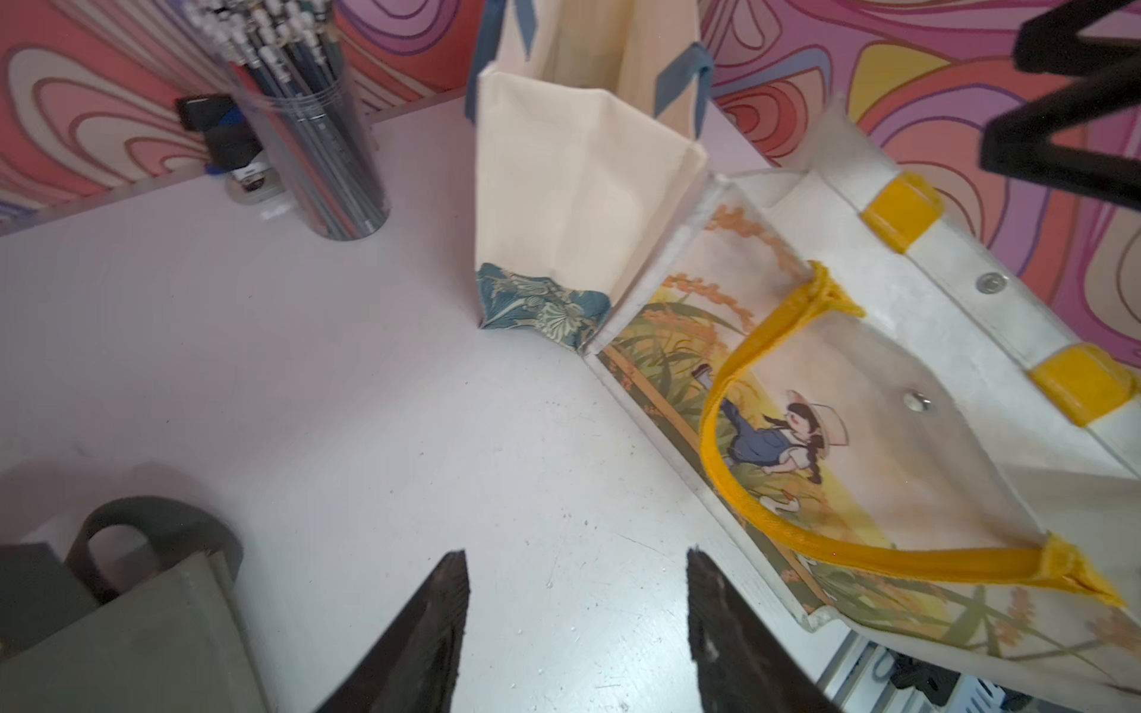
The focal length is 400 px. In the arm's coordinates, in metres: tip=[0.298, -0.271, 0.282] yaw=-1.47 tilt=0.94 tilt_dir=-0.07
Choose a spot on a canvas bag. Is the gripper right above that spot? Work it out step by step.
Canvas bag: pixel (731, 305)
Going straight down, the gripper lands at: (501, 562)
Error right in the image ≈ 0.125 m
Error up in the image ≈ 0.139 m
Image right, in the arm's axes = (cos(yaw), sin(yaw)) = (cos(-1.47), sin(-1.47)) = (0.101, -0.995)
Image up, in the arm's axes = (-sin(yaw), cos(yaw)) = (0.995, 0.101)
Move = error right * image right + error up * image up = 0.125 * (0.101, -0.995) + 0.139 * (0.995, 0.101) = (0.151, -0.110) m
New position = tip + move = (0.298, -0.271) + (0.151, -0.110) = (0.449, -0.381) m
Length of the move = sqrt(0.151^2 + (-0.110)^2) = 0.187 m
Lined up (within 0.02 m)? 0.187 >= 0.02, so no
